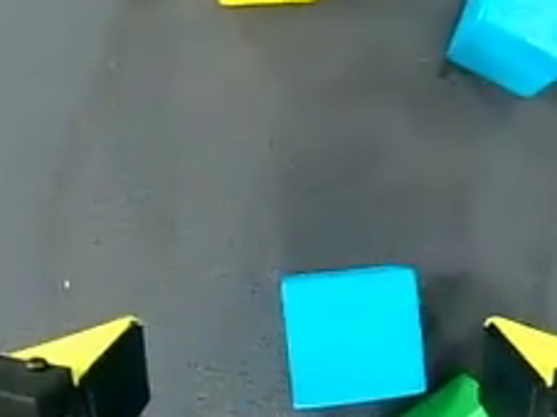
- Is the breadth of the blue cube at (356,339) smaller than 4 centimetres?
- Yes.
